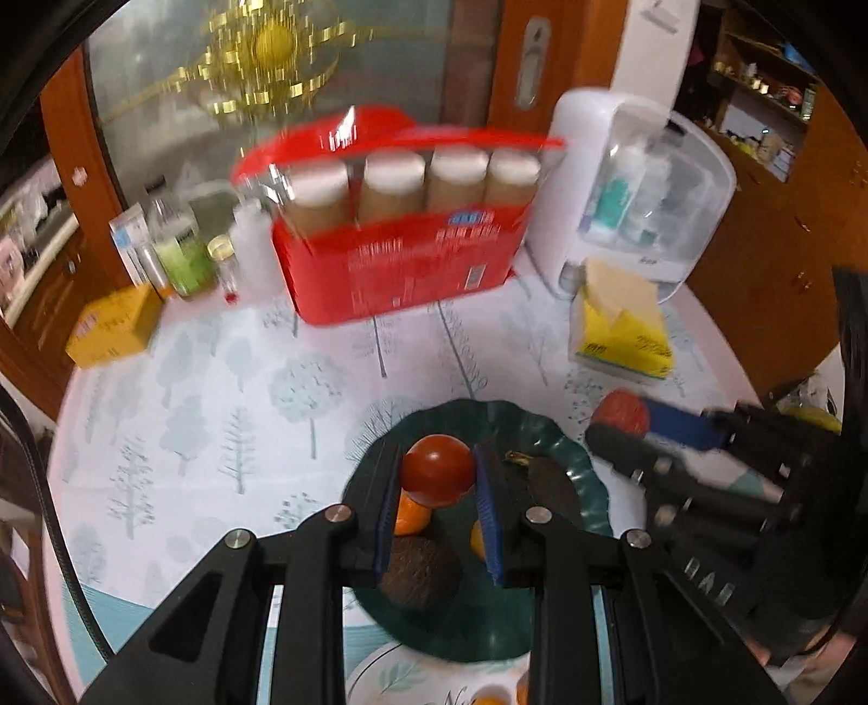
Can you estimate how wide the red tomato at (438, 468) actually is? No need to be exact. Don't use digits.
twenty-seven millimetres
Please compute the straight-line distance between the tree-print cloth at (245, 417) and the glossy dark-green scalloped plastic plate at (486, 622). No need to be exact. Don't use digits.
three hundred ten millimetres
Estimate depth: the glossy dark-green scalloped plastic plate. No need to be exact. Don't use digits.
two hundred seventeen millimetres
